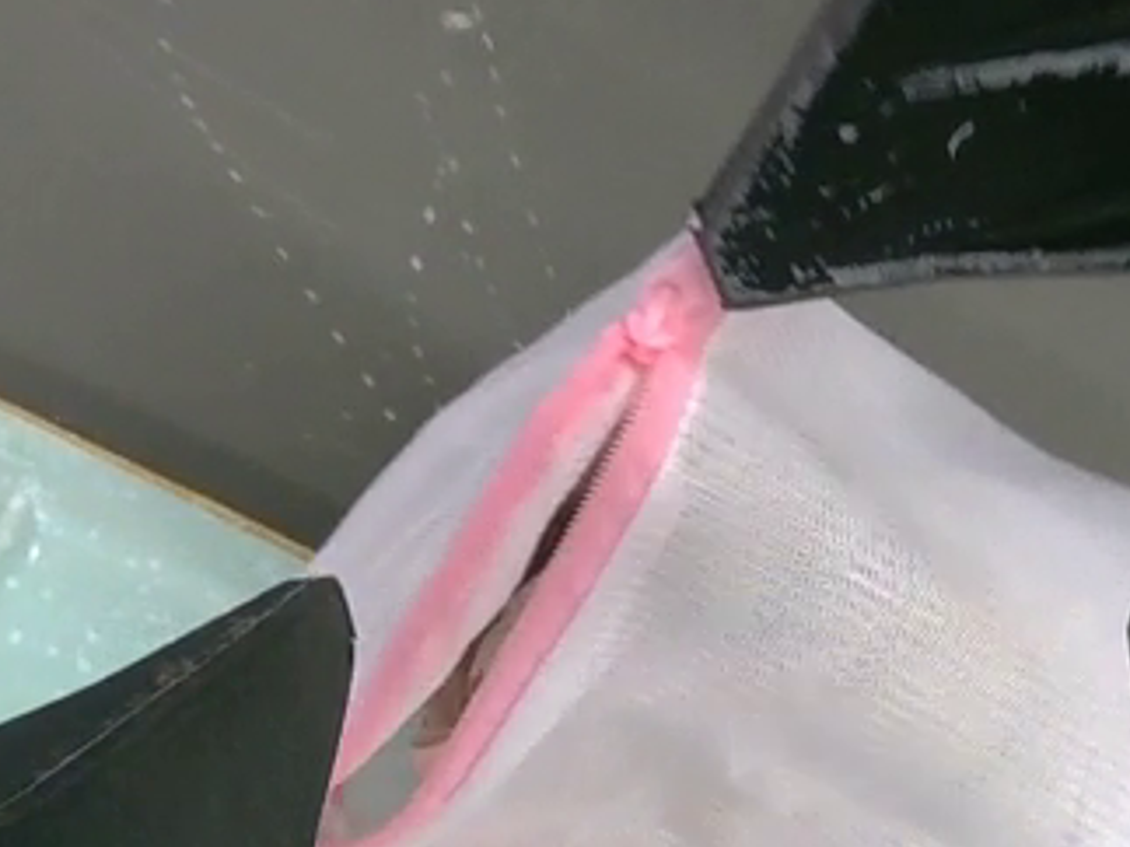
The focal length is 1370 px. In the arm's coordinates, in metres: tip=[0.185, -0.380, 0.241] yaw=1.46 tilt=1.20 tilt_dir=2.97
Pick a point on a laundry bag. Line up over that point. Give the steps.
Laundry bag: at (743, 635)
Spot straight below the gripper: (693, 677)
Offset right in the image ≈ 0.006 m
Offset up in the image ≈ 0.006 m
Image right, in the arm's axes = (cos(yaw), sin(yaw)) = (cos(1.46), sin(1.46)) = (0.111, 0.994)
Image up, in the arm's axes = (-sin(yaw), cos(yaw)) = (-0.994, 0.111)
Move = offset right × image right + offset up × image up = 0.006 × (0.111, 0.994) + 0.006 × (-0.994, 0.111) = (-0.005, 0.007) m
Target = tip + move = (0.185, -0.380) + (-0.005, 0.007) = (0.180, -0.373) m
Distance to move = √((-0.005)² + 0.007²) = 0.009 m
Lined up to begin with (within 0.02 m)? 0.009 < 0.02, so yes
